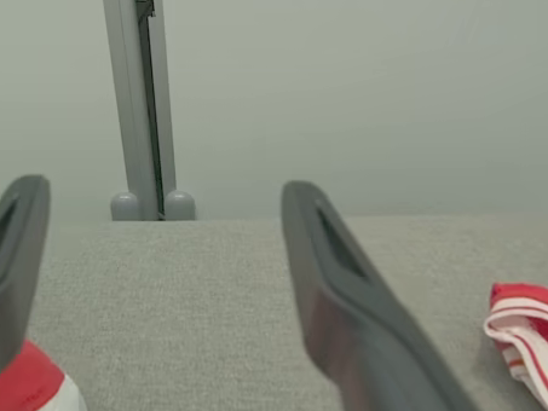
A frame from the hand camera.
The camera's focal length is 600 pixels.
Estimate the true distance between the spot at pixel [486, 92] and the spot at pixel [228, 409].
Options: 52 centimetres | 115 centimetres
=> 52 centimetres
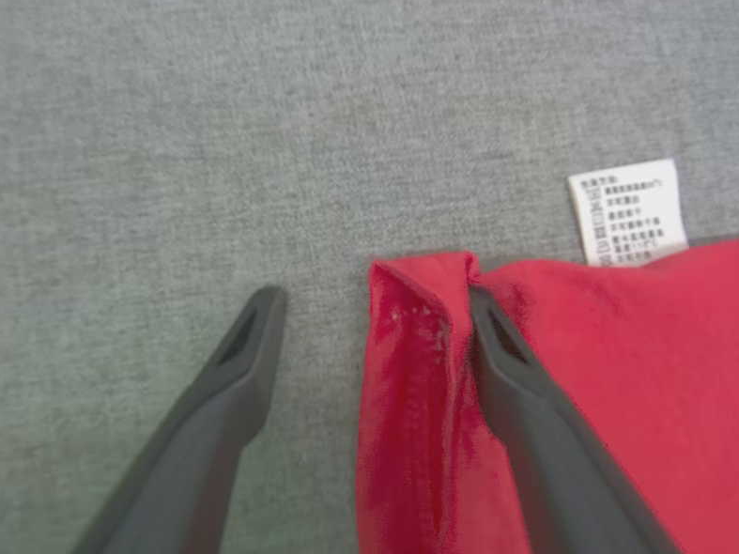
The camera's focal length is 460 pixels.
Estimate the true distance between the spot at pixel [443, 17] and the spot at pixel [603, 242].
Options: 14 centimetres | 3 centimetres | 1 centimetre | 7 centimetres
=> 7 centimetres
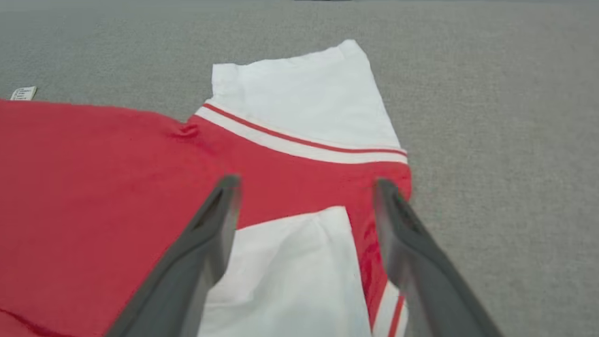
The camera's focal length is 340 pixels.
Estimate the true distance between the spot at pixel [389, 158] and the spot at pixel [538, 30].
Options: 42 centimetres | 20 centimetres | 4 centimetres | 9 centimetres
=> 20 centimetres
